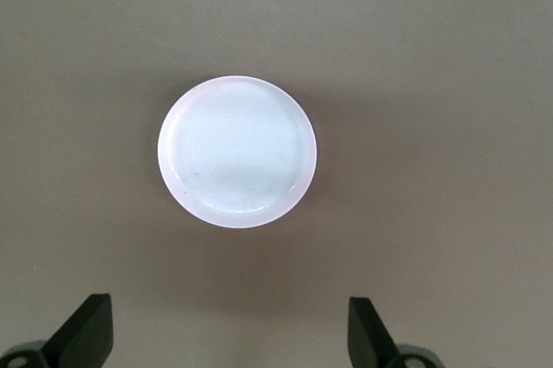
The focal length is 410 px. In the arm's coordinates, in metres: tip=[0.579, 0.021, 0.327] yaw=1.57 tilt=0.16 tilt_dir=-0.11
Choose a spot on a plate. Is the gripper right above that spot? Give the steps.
Plate: at (238, 152)
Where the gripper would land: (252, 135)
Error right in the picture ≈ -0.018 m
Error up in the picture ≈ -0.020 m
Picture right, in the arm's axes = (cos(yaw), sin(yaw)) = (cos(1.57), sin(1.57)) = (0.001, 1.000)
Picture up, in the arm's axes = (-sin(yaw), cos(yaw)) = (-1.000, 0.001)
Move = error right × picture right + error up × picture up = -0.018 × (0.001, 1.000) + (-0.020) × (-1.000, 0.001) = (0.020, -0.018) m
Goal = tip + move = (0.579, 0.021) + (0.020, -0.018) = (0.599, 0.003) m
Length of the move = √(0.020² + (-0.018)²) = 0.027 m
Lined up (within 0.02 m)? 0.027 ≥ 0.02, so no
